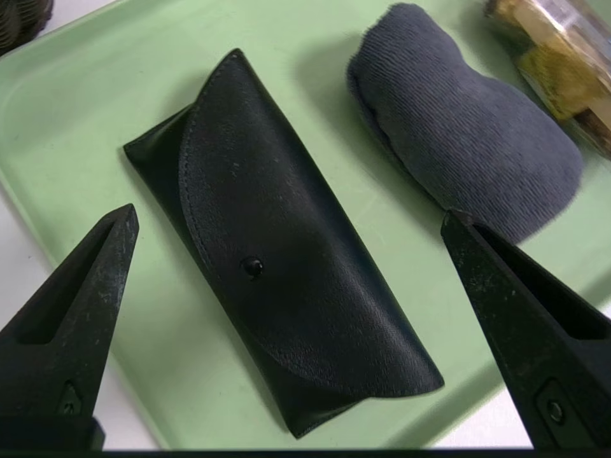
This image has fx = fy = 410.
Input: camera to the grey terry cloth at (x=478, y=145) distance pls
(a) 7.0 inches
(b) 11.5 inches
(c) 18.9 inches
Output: (a)
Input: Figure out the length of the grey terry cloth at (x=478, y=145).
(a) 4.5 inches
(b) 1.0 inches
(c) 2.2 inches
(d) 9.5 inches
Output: (a)
